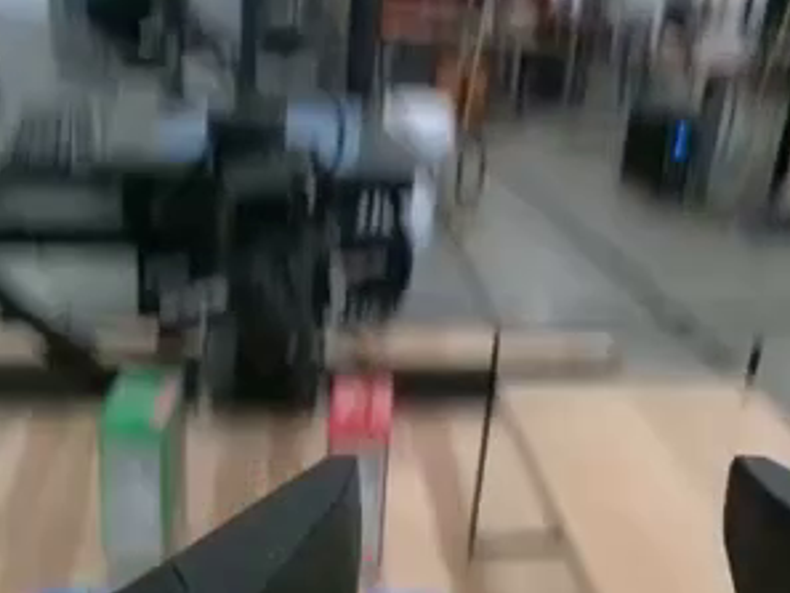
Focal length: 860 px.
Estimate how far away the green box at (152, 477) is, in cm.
54.8
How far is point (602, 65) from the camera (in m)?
4.544
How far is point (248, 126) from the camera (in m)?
0.654
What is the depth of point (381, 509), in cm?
62.6
